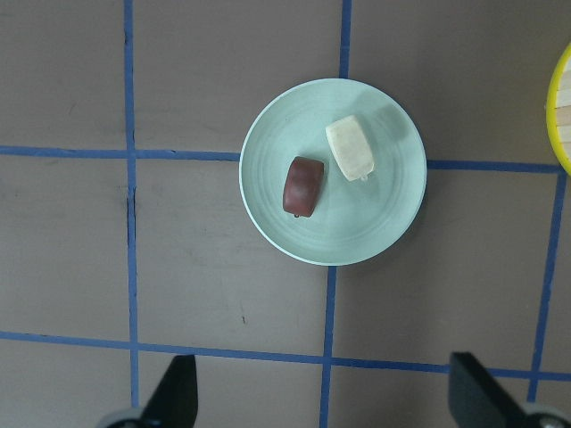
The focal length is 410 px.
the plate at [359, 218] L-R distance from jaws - right 6.9 cm
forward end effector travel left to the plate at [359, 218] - 31.0 cm
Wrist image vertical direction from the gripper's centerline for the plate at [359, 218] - up
